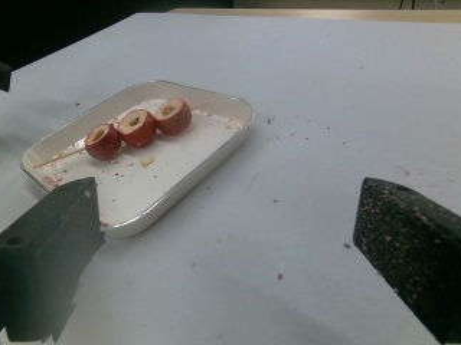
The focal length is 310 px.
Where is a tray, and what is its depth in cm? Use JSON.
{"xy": [144, 180], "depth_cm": 21.9}
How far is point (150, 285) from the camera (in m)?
0.159
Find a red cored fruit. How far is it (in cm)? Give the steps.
Position in the image: (175, 114)
Opposite edges: (156, 117), (190, 117)
Size in the image = 190 − 156 = 34 px
True size ≈ 2.8 cm
Distance from the camera = focal length × true size / size in the image = 310 × 2.8 / 34 = 25.5 cm
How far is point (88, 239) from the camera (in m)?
0.081
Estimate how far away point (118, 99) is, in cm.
30.3
